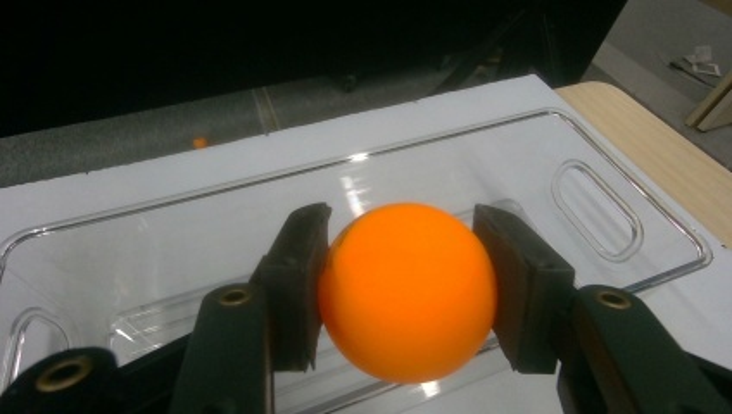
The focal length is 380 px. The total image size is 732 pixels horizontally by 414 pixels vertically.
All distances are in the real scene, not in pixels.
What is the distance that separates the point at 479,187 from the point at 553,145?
0.193 ft

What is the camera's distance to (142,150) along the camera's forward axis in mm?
1150

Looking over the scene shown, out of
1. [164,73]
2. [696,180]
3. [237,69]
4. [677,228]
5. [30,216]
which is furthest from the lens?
[237,69]

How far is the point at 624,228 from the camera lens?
0.793 feet

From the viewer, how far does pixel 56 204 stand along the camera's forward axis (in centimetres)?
23.8

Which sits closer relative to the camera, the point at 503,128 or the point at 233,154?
the point at 503,128

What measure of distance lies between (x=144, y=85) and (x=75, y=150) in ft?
1.20

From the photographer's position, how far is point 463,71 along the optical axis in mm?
1343

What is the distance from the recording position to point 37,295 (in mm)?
146

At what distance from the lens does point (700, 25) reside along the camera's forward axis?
1.84 meters

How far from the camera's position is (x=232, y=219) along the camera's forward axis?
0.23 m

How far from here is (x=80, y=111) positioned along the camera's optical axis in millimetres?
995

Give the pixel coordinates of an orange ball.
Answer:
[406, 290]

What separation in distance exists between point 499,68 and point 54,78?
1.35 m

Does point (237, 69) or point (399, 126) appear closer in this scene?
point (399, 126)

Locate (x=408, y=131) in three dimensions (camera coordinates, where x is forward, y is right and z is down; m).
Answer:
(0.293, 0.034, -0.058)

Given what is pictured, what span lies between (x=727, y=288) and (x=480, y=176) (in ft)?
0.51

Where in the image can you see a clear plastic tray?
(605, 173)

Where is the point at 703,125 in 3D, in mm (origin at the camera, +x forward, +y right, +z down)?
(1328, 1205, -291)
